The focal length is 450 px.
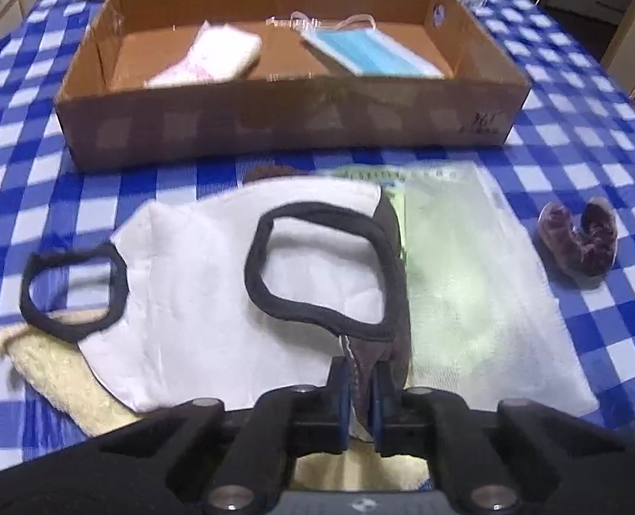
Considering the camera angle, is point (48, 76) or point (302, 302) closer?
point (302, 302)

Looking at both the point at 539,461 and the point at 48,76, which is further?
the point at 48,76

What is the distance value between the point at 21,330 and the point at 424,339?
19.5 cm

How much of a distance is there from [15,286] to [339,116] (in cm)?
24.5

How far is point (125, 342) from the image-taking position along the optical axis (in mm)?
202

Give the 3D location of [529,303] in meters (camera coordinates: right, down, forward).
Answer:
(0.100, 0.022, 0.196)

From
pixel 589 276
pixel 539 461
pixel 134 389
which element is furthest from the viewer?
pixel 589 276

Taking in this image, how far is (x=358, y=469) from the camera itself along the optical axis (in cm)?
17.1

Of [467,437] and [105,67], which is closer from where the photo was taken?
[467,437]

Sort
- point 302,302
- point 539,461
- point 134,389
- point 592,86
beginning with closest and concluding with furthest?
point 539,461 < point 302,302 < point 134,389 < point 592,86

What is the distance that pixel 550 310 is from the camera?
0.196 metres

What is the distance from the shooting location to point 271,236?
0.643ft

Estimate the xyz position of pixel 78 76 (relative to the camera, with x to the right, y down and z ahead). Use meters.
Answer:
(-0.179, -0.131, 0.276)

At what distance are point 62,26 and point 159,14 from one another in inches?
5.36

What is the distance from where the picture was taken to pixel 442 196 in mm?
231

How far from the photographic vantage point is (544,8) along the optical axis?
2.516m

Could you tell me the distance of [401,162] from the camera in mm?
324

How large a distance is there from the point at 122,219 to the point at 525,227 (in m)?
0.281

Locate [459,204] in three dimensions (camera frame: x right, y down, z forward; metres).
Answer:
(0.075, -0.028, 0.227)

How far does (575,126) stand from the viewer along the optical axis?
388mm

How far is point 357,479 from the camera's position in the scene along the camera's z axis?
169mm

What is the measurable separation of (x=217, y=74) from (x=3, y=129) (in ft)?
0.678

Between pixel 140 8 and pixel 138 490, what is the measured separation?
1.519 ft
